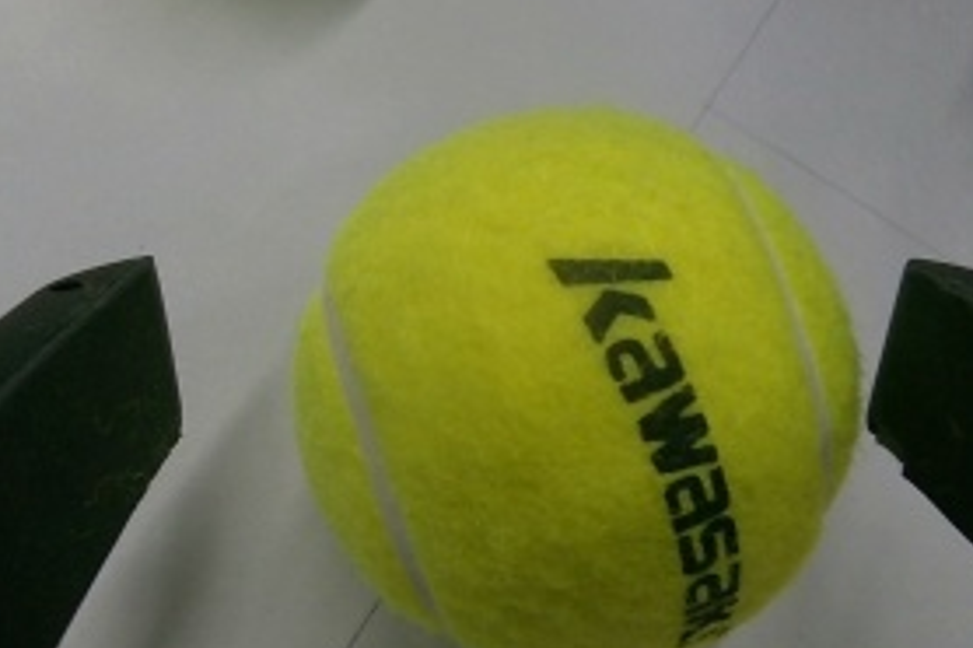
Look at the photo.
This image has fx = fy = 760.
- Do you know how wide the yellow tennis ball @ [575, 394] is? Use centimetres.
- ~5.4 cm.
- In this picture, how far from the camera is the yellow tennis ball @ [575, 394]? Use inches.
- ~2.5 in.
